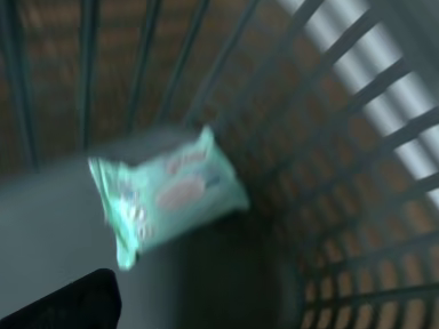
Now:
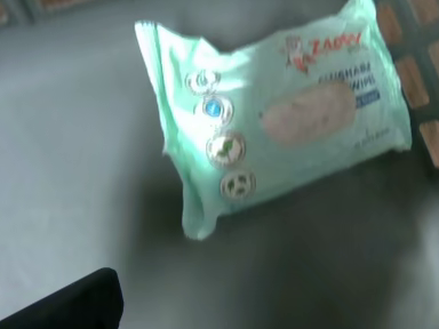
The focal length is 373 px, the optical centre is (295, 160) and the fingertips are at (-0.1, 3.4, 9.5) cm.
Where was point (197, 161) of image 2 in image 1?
[123, 222]
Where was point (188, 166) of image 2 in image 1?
[118, 226]
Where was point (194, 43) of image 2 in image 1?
[118, 164]
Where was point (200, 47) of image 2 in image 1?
[121, 165]
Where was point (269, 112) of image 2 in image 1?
[158, 194]
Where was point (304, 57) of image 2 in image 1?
[174, 166]
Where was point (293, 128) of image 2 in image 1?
[171, 201]
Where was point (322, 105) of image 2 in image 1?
[186, 188]
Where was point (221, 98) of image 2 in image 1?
[132, 190]
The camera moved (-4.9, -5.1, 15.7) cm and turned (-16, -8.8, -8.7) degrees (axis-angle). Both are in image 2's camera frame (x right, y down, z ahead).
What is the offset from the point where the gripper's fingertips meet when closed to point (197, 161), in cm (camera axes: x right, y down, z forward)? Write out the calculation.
Same point in image 1: (123, 222)
Lens distortion: small
With the camera's turn undone = (123, 222) rotated by (16, 8.8, 8.7) degrees = (189, 96)
Shift in y = 96 - 161 = -65 px
Pixels from centre = 96 - 160 = -64 px
Depth = (focal length * move down - pixels from centre * move ahead) / shift = (373 * (-5.1) - (-64) * 15.7) / (-65) = (-1902.3 - (-1004.8)) / (-65) = -897.5 / (-65) = 13.8 cm
Right of the camera = (x - centre x) * depth / focal length = (197 - 295) * 13.8 / 373 = -3.6 cm
Down from the camera = (y - centre y) * depth / focal length = (161 - 160) * 13.8 / 373 = 0.0 cm
From the fingertips = (right, down, depth) - fingertips = (-3.6, 0.0, 13.8) - (-0.1, 3.4, 9.5) = (-3.5, -3.4, 4.3) cm
Would the fingertips close on that exact spot? no
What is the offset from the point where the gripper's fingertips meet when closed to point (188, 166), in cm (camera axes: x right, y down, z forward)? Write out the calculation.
Same point in image 1: (118, 226)
Lens distortion: small
With the camera's turn undone = (118, 226) rotated by (16, 8.8, 8.7) degrees = (184, 99)
Shift in y = 99 - 166 = -67 px
Pixels from centre = 99 - 160 = -61 px
Depth = (focal length * move down - pixels from centre * move ahead) / shift = (373 * (-5.1) - (-61) * 15.7) / (-67) = (-1902.3 - (-957.7)) / (-67) = -944.6 / (-67) = 14.1 cm
Right of the camera = (x - centre x) * depth / focal length = (188 - 295) * 14.1 / 373 = -4.0 cm
Down from the camera = (y - centre y) * depth / focal length = (166 - 160) * 14.1 / 373 = 0.2 cm
From the fingertips = (right, down, depth) - fingertips = (-4.0, 0.2, 14.1) - (-0.1, 3.4, 9.5) = (-3.9, -3.2, 4.6) cm
Would the fingertips close on that exact spot? no
